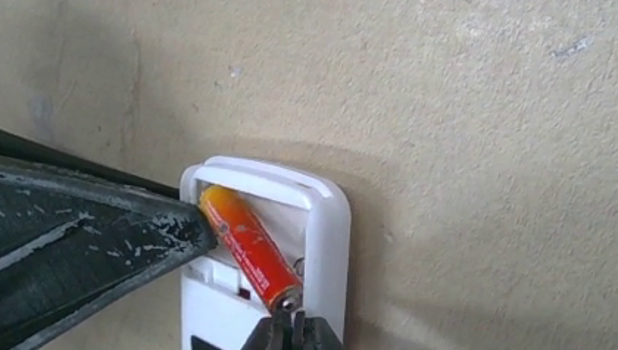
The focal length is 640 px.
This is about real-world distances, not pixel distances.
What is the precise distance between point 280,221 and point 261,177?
0.01 metres

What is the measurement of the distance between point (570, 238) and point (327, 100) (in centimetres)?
6.8

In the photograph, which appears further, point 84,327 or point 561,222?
point 84,327

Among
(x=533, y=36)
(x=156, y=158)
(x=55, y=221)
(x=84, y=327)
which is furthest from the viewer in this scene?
(x=84, y=327)

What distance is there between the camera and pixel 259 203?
0.557 ft

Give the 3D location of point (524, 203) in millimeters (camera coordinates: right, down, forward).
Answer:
(47, 6, 141)

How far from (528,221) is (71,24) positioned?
16.5 cm

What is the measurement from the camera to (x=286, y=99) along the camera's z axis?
174 millimetres

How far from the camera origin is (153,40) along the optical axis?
0.654ft

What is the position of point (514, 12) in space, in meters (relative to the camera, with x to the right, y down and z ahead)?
(0.043, -0.034, 0.137)

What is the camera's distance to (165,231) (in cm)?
17.0

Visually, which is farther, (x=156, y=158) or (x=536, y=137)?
(x=156, y=158)

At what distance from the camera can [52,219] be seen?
6.43 inches

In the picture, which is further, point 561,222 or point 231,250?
point 231,250

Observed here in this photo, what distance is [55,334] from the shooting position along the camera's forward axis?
0.16 meters

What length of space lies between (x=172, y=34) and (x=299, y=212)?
2.85 inches

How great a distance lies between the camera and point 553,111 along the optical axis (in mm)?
135

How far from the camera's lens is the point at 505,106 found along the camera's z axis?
14.0cm

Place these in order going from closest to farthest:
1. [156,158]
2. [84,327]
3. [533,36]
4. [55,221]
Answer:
[533,36] < [55,221] < [156,158] < [84,327]

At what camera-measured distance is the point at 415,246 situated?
157mm

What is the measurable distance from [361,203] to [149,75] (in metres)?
0.08

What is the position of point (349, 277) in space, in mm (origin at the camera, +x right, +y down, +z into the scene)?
(11, 27, 170)

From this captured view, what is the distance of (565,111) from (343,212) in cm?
5.6
